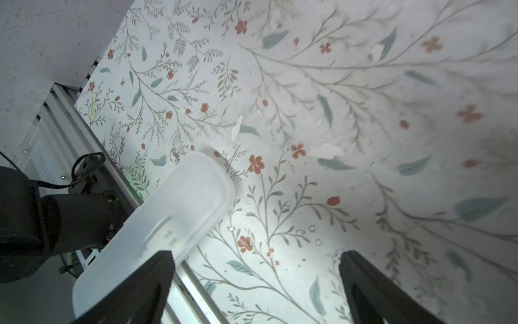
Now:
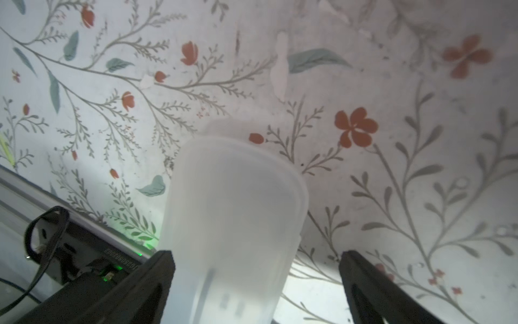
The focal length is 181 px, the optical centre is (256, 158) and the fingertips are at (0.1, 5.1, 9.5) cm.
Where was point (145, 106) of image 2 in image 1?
[175, 121]
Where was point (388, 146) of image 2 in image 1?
[266, 177]
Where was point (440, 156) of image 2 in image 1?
[283, 188]
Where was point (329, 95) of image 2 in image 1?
[250, 146]
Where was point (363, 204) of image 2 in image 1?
[250, 201]
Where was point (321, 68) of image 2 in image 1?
[250, 134]
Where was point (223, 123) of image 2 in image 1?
[206, 142]
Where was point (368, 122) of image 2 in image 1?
[261, 163]
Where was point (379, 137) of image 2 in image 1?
[263, 171]
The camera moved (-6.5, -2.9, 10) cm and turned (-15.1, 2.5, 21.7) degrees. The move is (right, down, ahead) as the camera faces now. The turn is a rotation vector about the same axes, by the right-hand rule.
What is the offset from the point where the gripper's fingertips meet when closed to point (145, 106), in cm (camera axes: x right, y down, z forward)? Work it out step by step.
In image 1: (175, 121)
Lens distortion: small
Corrected for the turn = (175, 121) rotated by (15.1, -2.5, -21.7) degrees = (141, 106)
Parallax in x = 141 − 145 = -4 px, too small to triangulate
Depth ≈ 12.3 cm
Right of the camera ≈ -7.5 cm
Down from the camera ≈ -3.3 cm
From the fingertips = (right, down, depth) − fingertips = (-7.5, -3.3, 12.3) − (0.1, 5.1, 9.5) = (-7.6, -8.4, 2.8) cm
Between the fingers? no
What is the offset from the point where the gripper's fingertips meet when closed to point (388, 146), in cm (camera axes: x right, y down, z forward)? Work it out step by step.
In image 1: (266, 177)
Lens distortion: small
Corrected for the turn = (266, 177) rotated by (15.1, -2.5, -21.7) degrees = (256, 127)
Parallax in x = 256 − 388 = -132 px
Pixels from centre = 256 − 256 = 0 px
Depth = (focal length × move right − pixels from centre × move ahead) ÷ parallax = (181 × (-6.5) − 0 × 10) ÷ (-132) = (-1176.5 − 0) ÷ (-132) = -1176.5 ÷ (-132) = 8.9 cm
Right of the camera = (x − centre x) × depth ÷ focal length = (388 − 256) × 8.9 ÷ 181 = 6.5 cm
Down from the camera = (y − centre y) × depth ÷ focal length = (146 − 158) × 8.9 ÷ 181 = -0.6 cm
From the fingertips = (right, down, depth) − fingertips = (6.5, -0.6, 8.9) − (0.1, 5.1, 9.5) = (6.4, -5.7, -0.6) cm
Between the fingers? no
